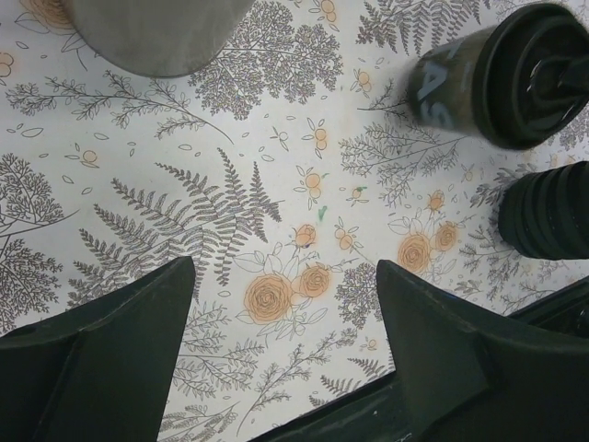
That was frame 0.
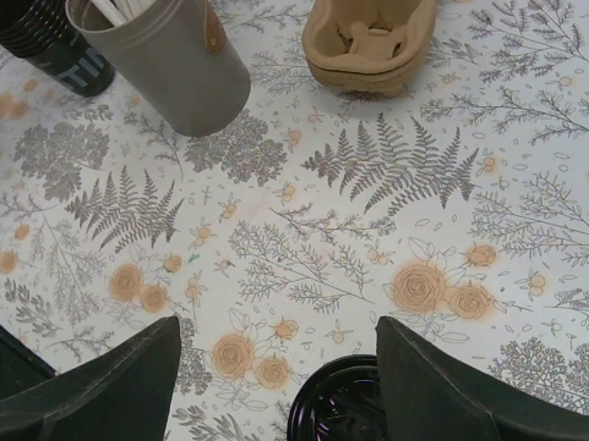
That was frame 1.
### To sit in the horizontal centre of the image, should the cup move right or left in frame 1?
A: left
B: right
B

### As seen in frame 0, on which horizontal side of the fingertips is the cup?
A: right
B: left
A

